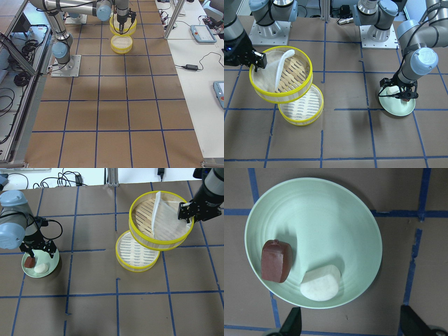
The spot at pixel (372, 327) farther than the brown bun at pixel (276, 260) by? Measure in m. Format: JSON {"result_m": 0.088}
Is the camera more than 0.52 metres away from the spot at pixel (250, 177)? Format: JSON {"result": false}
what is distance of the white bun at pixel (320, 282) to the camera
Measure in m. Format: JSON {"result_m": 0.232}
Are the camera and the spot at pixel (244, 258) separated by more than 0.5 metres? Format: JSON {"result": false}
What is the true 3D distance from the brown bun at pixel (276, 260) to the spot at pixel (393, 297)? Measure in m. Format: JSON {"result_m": 0.201}
